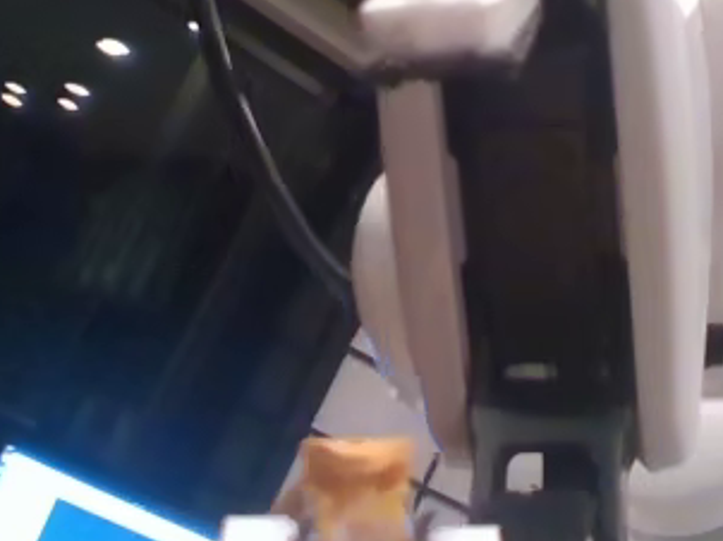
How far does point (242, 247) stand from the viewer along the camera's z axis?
286.5cm

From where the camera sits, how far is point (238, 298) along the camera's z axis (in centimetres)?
286.4

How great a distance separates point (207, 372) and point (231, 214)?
0.31 m

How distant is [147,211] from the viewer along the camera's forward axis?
2.78m

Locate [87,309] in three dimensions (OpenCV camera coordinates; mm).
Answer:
(-512, 73, 2744)

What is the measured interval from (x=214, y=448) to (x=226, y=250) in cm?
38.6

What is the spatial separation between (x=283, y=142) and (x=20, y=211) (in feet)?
1.86

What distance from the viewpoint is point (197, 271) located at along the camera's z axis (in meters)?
2.83

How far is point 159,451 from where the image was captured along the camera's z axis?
2.79 m

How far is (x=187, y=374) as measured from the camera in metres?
2.83

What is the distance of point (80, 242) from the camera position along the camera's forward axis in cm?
273.1

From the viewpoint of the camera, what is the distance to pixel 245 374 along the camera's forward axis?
287.1cm

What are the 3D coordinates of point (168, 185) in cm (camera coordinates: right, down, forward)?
(-36.9, -16.3, 279.6)

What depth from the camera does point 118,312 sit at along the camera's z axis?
276.8cm

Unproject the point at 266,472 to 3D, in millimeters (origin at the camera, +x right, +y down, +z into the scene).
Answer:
(-185, 395, 2871)
